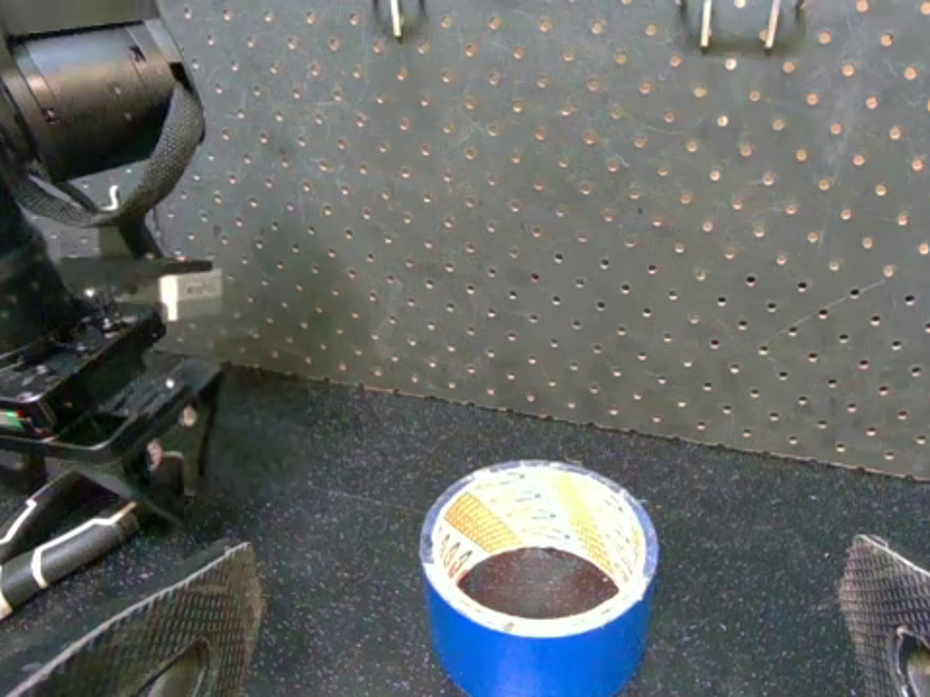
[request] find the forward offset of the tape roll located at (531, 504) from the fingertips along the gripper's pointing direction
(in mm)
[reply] 139
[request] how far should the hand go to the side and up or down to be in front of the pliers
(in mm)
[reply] left by 236; down by 138
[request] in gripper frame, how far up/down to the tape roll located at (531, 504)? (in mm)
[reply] down by 115
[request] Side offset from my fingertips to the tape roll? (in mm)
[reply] left by 12
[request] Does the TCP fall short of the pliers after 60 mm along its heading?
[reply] yes
